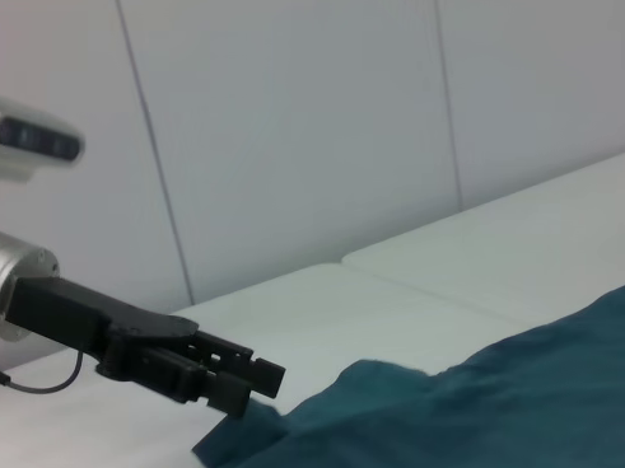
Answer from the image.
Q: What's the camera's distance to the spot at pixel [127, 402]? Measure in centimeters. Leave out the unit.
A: 64.3
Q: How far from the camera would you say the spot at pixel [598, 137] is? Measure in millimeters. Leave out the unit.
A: 1141
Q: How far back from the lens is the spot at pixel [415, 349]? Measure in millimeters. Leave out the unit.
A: 634
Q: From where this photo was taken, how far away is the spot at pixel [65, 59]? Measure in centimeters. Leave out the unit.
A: 80.1
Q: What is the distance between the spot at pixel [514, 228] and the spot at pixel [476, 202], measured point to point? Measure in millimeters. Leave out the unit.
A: 169
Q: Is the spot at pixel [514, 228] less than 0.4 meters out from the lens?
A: no
